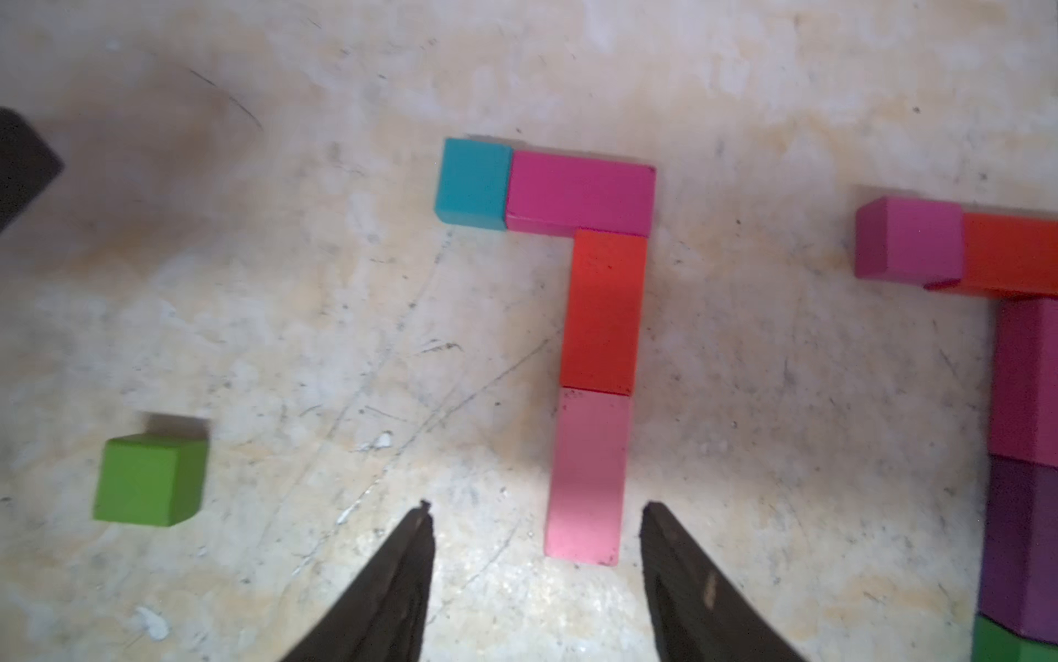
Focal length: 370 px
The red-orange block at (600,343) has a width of 2.9 centimeters.
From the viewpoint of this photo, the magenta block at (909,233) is 14.8 centimeters away.
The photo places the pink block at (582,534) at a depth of 14.2 centimeters.
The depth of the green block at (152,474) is 14.6 centimeters.
